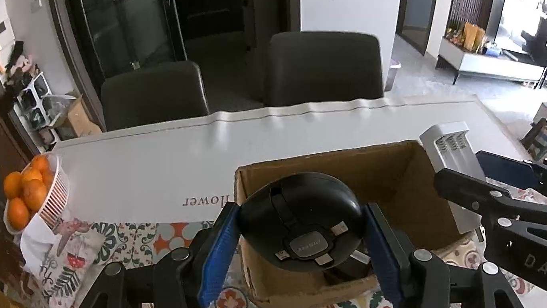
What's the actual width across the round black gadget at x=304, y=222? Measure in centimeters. 5.3
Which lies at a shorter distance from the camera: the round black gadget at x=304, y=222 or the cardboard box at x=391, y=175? round black gadget
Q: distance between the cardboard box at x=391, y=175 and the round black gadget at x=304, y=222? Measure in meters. 0.263
